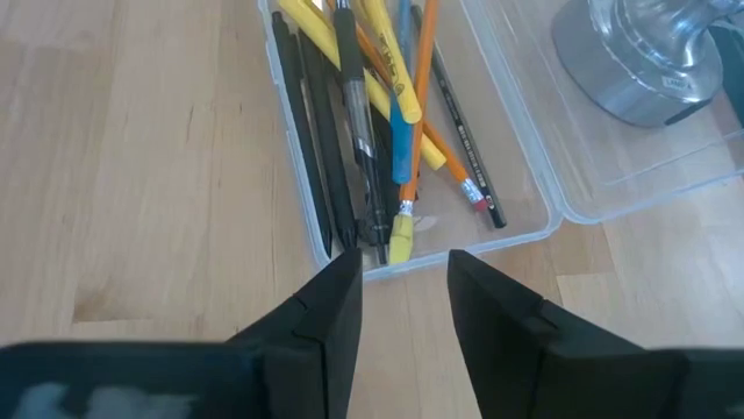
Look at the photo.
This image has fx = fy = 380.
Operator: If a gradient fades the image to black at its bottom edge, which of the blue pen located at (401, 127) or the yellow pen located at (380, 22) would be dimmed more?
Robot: the blue pen
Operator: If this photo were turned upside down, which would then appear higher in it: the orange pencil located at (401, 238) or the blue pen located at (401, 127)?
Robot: the orange pencil
